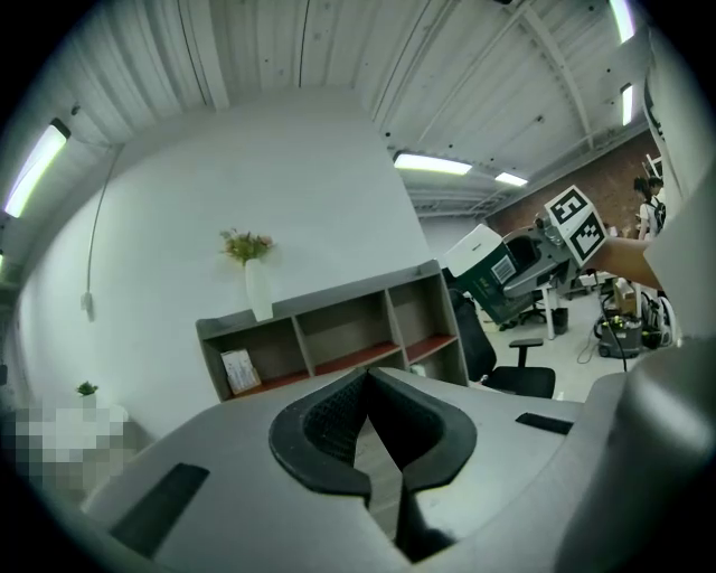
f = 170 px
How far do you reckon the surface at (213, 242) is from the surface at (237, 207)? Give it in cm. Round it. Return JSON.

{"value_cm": 19}

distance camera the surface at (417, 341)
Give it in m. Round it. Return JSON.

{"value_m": 0.73}

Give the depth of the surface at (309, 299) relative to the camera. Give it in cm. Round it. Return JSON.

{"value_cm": 63}

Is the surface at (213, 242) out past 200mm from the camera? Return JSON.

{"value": true}

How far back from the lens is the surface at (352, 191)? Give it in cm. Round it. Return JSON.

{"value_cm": 76}

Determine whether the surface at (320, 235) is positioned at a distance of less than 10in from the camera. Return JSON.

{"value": false}

